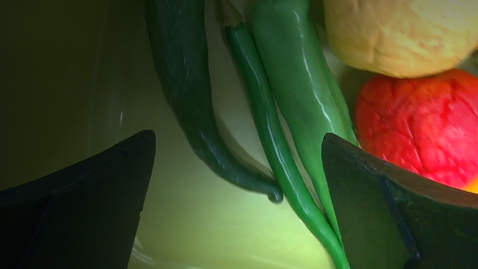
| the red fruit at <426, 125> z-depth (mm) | 135 |
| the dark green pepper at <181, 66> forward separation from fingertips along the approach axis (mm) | 25 |
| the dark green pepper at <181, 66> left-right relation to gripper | left |
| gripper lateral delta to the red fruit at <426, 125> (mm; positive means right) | 86 |
